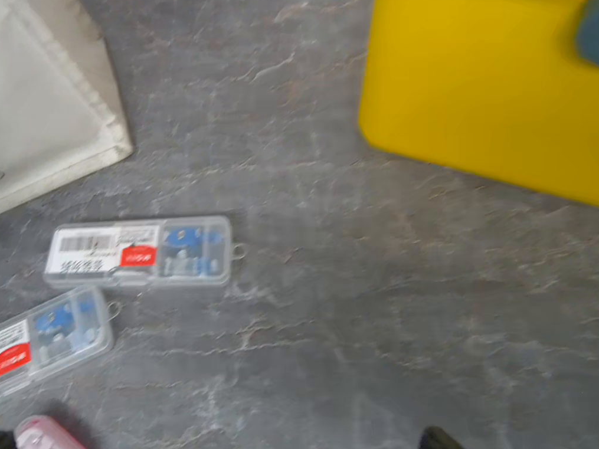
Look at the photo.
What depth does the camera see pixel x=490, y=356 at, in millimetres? Approx. 236 mm.
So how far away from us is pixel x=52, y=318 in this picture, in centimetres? Approx. 22.2 cm.
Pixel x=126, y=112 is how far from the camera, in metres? Approx. 0.319 m.
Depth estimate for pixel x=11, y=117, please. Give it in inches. Approx. 8.7 in.
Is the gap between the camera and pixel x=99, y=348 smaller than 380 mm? Yes.
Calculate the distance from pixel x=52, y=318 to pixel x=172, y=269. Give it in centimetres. Approx. 8.2 cm.
